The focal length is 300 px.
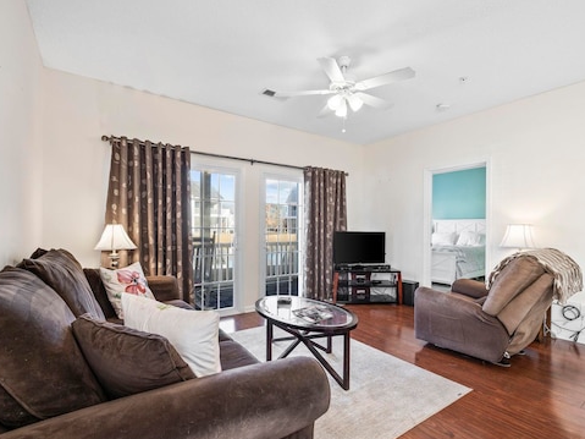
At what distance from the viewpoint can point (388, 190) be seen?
511 centimetres

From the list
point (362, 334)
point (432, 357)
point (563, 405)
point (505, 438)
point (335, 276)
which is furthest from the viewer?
point (335, 276)

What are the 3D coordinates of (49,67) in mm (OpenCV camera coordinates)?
(-2369, -1470, 3025)

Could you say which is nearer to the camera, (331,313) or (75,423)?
(75,423)

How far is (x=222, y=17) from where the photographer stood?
2256mm

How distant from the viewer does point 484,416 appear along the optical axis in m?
1.82

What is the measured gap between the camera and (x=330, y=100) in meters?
2.77

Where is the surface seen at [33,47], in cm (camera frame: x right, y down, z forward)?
(-205, -136, 247)

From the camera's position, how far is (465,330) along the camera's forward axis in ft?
8.31

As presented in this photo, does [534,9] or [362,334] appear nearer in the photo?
[534,9]

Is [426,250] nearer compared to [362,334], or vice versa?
[362,334]

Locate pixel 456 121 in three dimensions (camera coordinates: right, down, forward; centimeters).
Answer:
(228, -135, 420)

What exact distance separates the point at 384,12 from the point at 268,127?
2516 mm

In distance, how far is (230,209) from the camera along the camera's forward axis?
416cm

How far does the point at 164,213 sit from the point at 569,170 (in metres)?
4.47

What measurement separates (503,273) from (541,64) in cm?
200

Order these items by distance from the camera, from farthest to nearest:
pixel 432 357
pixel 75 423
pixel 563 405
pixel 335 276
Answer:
pixel 335 276
pixel 432 357
pixel 563 405
pixel 75 423

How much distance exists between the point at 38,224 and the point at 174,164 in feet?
4.58

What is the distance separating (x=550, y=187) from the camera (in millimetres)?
3315

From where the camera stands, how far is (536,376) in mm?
2331

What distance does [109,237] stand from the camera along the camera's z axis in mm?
3003

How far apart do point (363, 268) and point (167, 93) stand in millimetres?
3584

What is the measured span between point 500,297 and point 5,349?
285 centimetres
